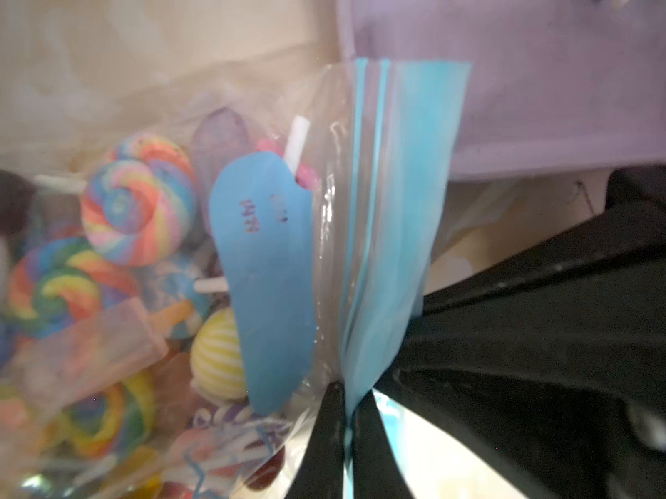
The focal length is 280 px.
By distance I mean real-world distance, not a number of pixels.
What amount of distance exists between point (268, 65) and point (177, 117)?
0.026 metres

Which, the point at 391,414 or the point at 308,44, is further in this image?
the point at 391,414

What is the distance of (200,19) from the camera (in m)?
0.066

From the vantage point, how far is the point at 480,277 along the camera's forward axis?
73mm

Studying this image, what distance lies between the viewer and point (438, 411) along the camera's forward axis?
77 mm

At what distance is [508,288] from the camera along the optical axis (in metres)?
0.066

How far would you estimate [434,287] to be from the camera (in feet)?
0.304

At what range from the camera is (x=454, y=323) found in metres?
0.067

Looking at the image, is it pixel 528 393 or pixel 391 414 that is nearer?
pixel 528 393

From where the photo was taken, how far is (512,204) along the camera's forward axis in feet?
0.294

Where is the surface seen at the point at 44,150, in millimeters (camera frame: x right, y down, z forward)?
(-69, -22, 69)

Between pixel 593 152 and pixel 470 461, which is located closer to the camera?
pixel 593 152

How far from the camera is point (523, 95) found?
0.080 m

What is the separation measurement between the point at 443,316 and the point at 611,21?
96mm

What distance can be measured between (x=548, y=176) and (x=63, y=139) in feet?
0.450

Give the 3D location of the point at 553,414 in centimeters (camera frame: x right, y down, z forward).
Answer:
(5.9, 4.1, 7.3)

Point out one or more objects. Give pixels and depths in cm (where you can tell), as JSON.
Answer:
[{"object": "purple tray", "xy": [570, 85], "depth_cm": 8.1}, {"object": "ziploc bag", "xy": [327, 242]}]
